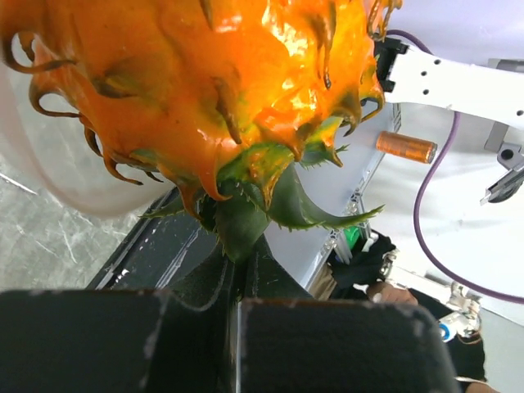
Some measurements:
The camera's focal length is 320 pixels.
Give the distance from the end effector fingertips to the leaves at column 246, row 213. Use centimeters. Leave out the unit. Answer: 4.6
